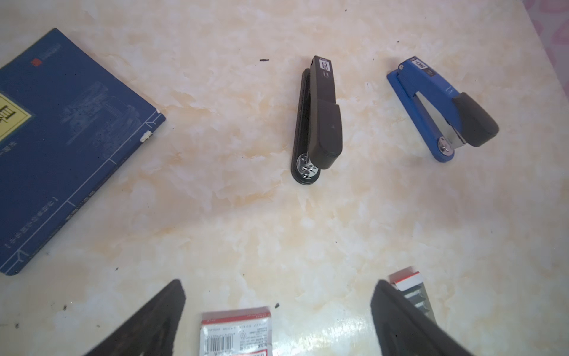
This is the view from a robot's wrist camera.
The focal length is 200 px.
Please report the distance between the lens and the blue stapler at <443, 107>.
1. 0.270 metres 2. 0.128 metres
1. 0.270 metres

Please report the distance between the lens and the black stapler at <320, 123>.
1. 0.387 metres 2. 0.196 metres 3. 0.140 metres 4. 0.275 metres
2. 0.196 metres

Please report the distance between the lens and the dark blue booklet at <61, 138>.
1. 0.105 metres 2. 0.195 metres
2. 0.195 metres

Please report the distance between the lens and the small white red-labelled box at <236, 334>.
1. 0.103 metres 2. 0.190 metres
2. 0.190 metres

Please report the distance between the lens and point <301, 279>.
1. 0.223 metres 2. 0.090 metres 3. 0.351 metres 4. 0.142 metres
1. 0.223 metres

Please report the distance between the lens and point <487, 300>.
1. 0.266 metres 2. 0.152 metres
1. 0.266 metres

